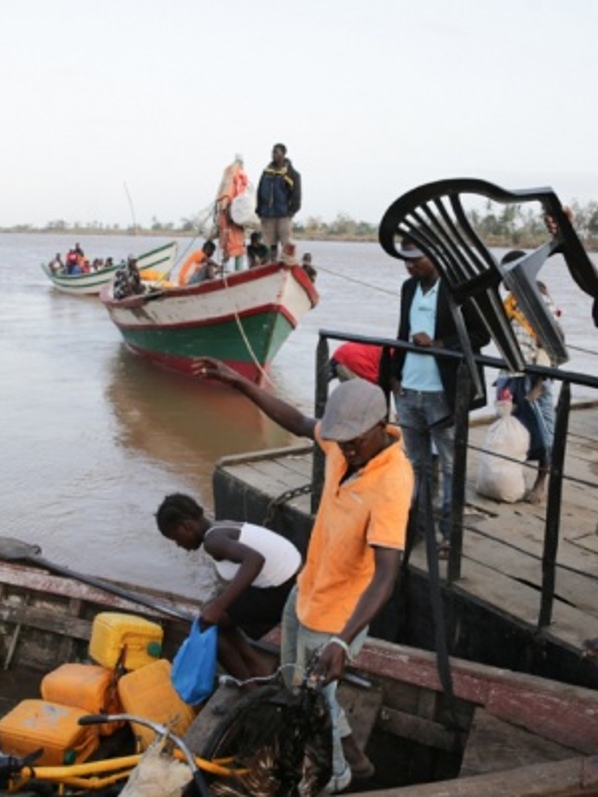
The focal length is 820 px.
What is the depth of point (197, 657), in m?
3.086
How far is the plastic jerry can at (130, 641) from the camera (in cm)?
358.6
